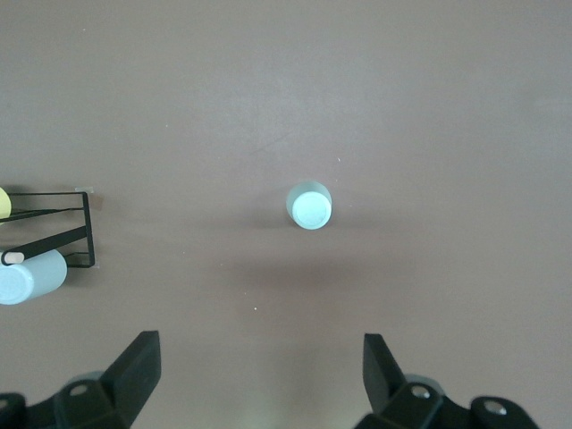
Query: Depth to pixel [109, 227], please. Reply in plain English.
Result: The estimated depth of pixel [109, 227] from the camera is 59.3 centimeters.
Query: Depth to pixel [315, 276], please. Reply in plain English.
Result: The estimated depth of pixel [315, 276] from the camera is 60.6 centimeters.
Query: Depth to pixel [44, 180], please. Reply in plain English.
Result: The estimated depth of pixel [44, 180] from the camera is 57.9 centimeters.
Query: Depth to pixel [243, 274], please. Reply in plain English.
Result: The estimated depth of pixel [243, 274] from the camera is 60.6 centimeters.
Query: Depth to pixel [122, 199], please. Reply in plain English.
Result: The estimated depth of pixel [122, 199] from the camera is 58.4 centimeters.
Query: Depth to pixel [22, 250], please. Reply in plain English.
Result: The estimated depth of pixel [22, 250] from the camera is 44.1 centimeters.
